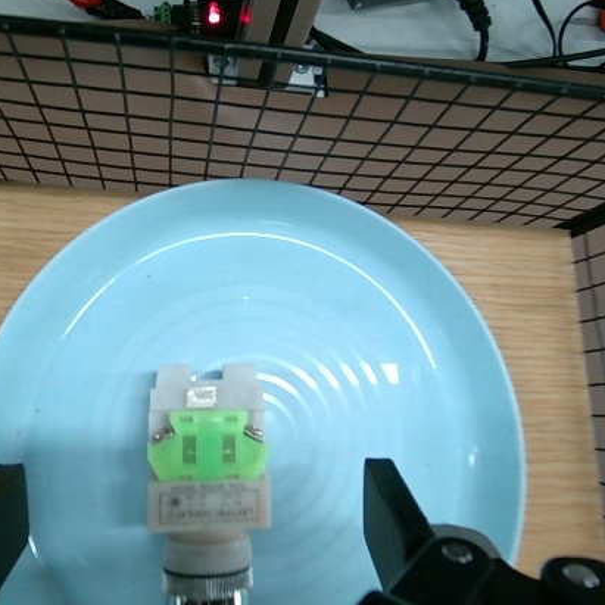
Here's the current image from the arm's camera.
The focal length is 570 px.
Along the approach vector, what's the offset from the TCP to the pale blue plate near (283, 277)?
Around 60 mm to go.
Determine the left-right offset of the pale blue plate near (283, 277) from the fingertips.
Probably 29 mm to the right.
